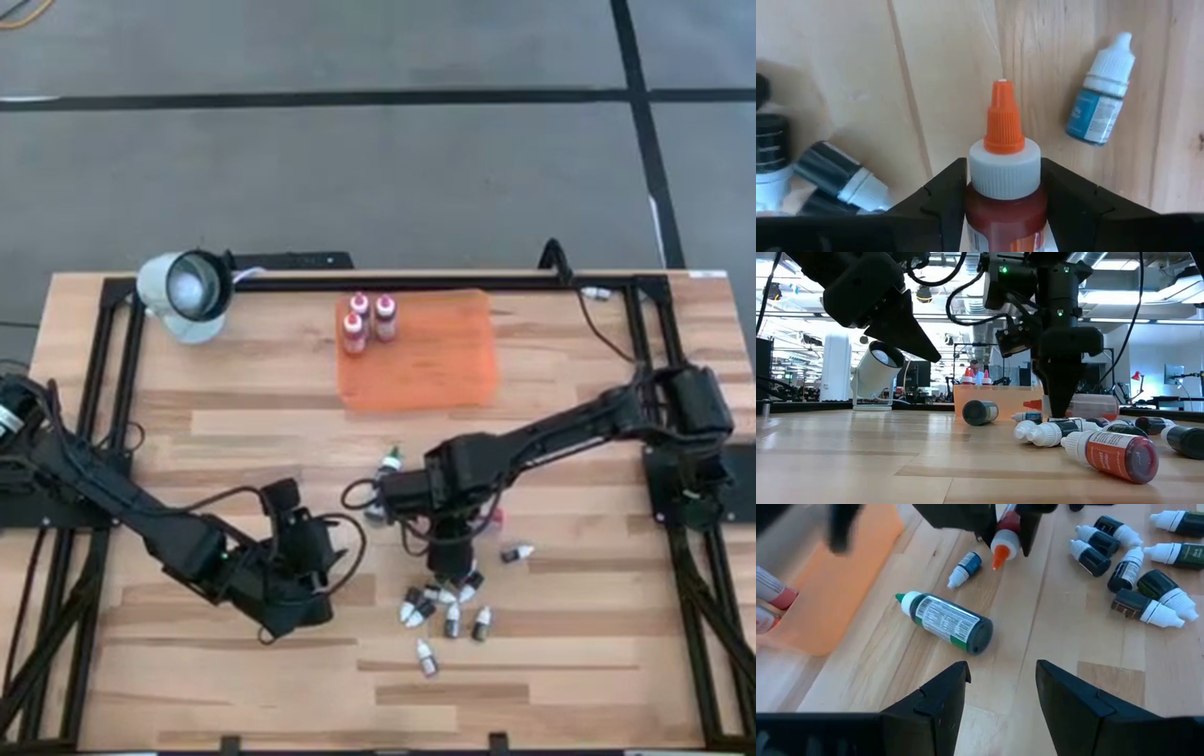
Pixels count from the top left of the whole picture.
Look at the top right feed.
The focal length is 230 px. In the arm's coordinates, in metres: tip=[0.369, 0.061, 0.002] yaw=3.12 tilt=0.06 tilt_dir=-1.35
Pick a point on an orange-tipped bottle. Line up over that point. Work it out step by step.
Orange-tipped bottle: at (1005, 189)
Spot straight below the gripper: (1002, 166)
Offset right in the image: about -0.001 m
Offset up in the image: about 0.006 m (measured parallel to the ground, though from here the point appears below the landing spot)
Image right, in the arm's axes = (cos(yaw), sin(yaw)) = (cos(3.12), sin(3.12)) = (-1.000, 0.022)
Image up, in the arm's axes = (-sin(yaw), cos(yaw)) = (-0.022, -1.000)
Move = offset right * image right + offset up * image up = -0.001 * (-1.000, 0.022) + 0.006 * (-0.022, -1.000) = (0.001, -0.006) m
New position = tip + move = (0.369, 0.061) + (0.001, -0.006) = (0.370, 0.055) m
Distance to move = sqrt(0.001^2 + (-0.006)^2) = 0.006 m
Lined up already (within 0.02 m)? 0.006 < 0.02, so yes
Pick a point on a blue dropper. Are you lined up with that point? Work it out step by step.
Blue dropper: at (1100, 105)
Spot straight below the gripper: (1002, 166)
Offset right in the image: about 0.040 m
Offset up in the image: about 0.031 m
Image right, in the arm's axes = (cos(yaw), sin(yaw)) = (cos(3.12), sin(3.12)) = (-1.000, 0.022)
Image up, in the arm's axes = (-sin(yaw), cos(yaw)) = (-0.022, -1.000)
Move = offset right * image right + offset up * image up = 0.040 * (-1.000, 0.022) + 0.031 * (-0.022, -1.000) = (-0.041, -0.030) m
New position = tip + move = (0.369, 0.061) + (-0.041, -0.030) = (0.328, 0.031) m
Distance to move = sqrt((-0.041)^2 + (-0.030)^2) = 0.051 m
Lined up (within 0.02 m)? 0.051 >= 0.02, so no
